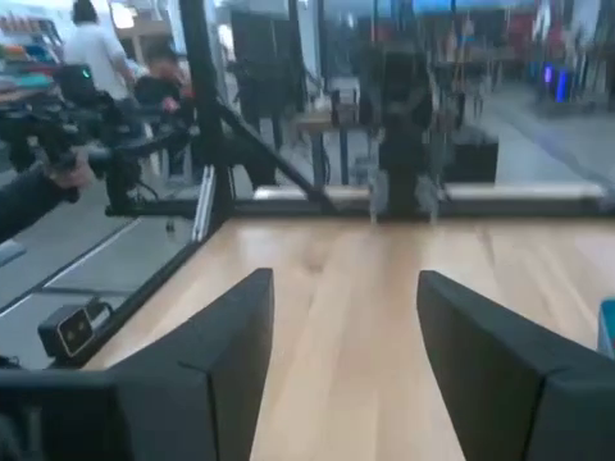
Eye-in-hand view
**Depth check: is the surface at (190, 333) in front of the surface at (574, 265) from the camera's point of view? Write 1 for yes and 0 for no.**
1

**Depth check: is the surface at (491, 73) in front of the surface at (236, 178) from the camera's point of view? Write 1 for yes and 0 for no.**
0

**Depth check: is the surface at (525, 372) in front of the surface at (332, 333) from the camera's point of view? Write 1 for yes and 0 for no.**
1

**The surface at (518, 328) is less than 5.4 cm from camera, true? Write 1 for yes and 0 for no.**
0

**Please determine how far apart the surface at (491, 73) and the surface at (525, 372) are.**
504.4 cm

